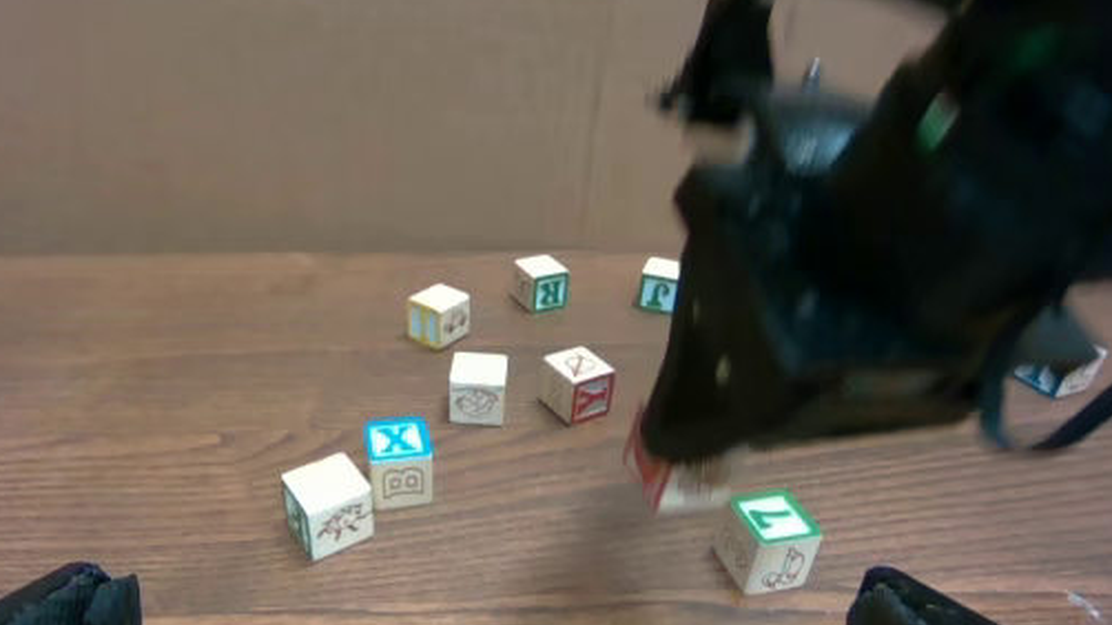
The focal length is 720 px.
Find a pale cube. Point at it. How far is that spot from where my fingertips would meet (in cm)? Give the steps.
Where the fingertips would meet: at (459, 607), depth ~ 9.5 cm
Pale cube: at (767, 535), depth ~ 29.6 cm
Ahead = object depth - fingertip depth = 29.6 - 9.5 = 20.1 cm
Right of the fingertips ~ 12.5 cm
Down from the fingertips ~ 4.1 cm
Straight-line distance = sqrt(ahead**2 + right**2 + down**2) = sqrt(20.1**2 + 12.5**2 + 4.1**2) = 24.0 cm
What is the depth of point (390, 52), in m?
0.544
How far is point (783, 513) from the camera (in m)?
0.308
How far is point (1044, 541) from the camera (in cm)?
33.9
